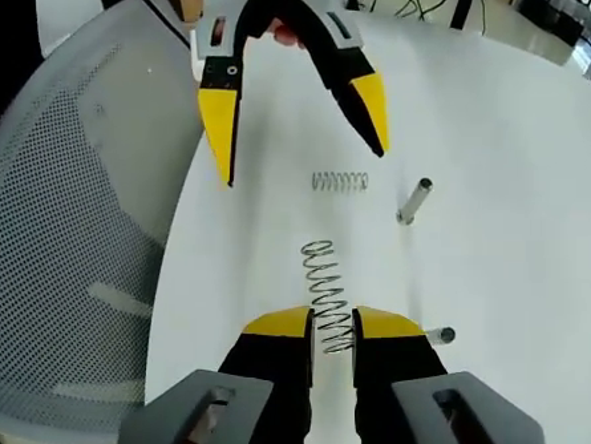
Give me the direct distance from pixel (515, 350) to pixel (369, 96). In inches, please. 10 inches
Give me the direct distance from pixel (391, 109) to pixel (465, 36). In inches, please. 14 inches
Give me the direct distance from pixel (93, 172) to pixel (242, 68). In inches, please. 7 inches
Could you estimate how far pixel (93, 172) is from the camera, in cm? 20 centimeters
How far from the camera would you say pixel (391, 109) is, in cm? 31 centimeters
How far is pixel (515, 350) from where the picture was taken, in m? 0.18 meters
